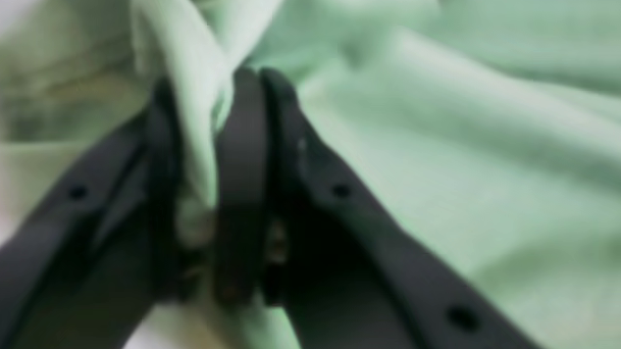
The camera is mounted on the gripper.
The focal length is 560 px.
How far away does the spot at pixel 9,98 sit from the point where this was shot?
The camera is 0.138 m from the spot at pixel 9,98.
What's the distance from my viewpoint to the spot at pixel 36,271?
It's roughly 0.065 m from the lens.
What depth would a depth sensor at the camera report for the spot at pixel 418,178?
That's 0.152 m.
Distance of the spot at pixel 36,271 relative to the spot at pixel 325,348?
Close to 0.047 m.
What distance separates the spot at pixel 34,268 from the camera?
Depth: 0.066 m.
